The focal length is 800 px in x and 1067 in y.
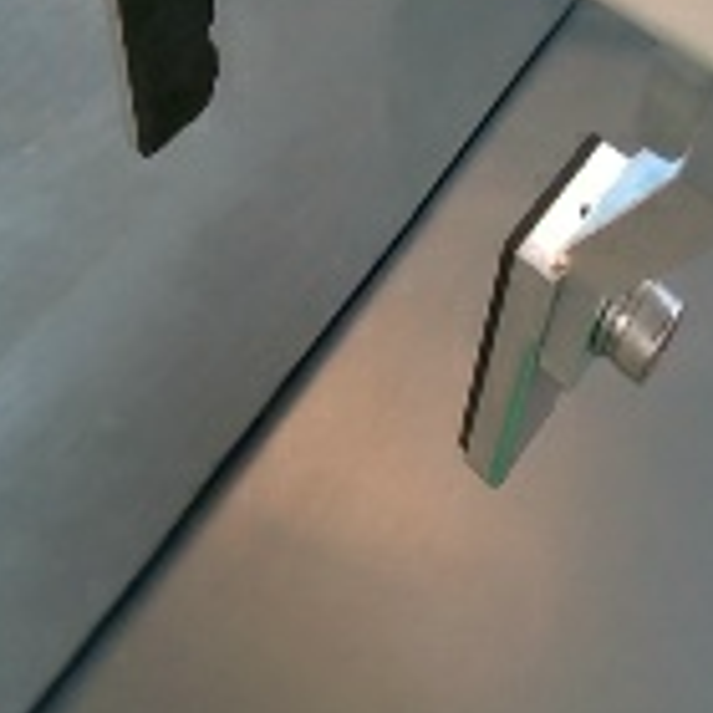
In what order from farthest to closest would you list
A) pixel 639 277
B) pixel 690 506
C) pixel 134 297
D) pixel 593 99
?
pixel 593 99 > pixel 134 297 > pixel 690 506 > pixel 639 277

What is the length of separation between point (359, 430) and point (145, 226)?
0.367 feet

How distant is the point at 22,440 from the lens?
288mm

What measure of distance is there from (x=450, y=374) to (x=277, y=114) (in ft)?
0.412

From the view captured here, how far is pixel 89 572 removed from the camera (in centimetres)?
28.8

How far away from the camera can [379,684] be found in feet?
0.881

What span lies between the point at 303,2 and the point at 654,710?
0.961ft

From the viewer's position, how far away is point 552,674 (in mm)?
265

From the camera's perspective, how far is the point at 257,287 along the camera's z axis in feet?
1.163

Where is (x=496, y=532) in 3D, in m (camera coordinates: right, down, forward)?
(0.051, 0.049, 0.300)

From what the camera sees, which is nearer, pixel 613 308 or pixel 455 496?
pixel 613 308

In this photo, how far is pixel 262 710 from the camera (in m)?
0.267

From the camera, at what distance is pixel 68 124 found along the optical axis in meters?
0.329

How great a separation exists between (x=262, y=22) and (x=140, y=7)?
0.244 metres

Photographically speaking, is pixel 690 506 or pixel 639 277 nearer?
pixel 639 277

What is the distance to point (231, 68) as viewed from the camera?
0.377 metres

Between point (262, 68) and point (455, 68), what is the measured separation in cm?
12.0

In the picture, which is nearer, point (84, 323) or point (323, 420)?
point (84, 323)

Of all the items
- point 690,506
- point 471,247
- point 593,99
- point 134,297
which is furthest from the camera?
point 593,99

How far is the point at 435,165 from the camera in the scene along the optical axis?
0.425 meters

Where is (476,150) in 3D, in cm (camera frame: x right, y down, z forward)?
(6.4, -8.4, 44.7)

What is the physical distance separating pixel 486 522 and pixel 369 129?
17.5cm

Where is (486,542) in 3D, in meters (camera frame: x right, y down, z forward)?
(0.047, 0.052, 0.298)
